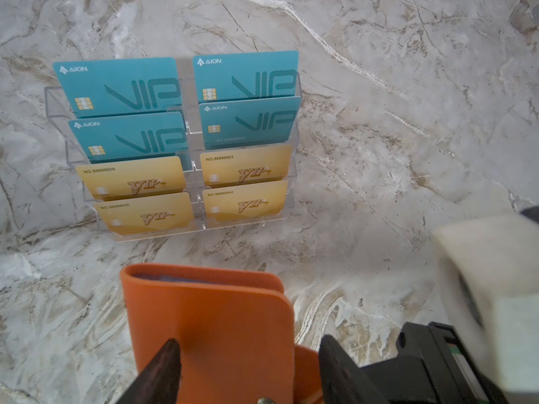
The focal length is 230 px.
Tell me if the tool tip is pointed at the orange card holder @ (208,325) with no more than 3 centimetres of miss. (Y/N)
Y.
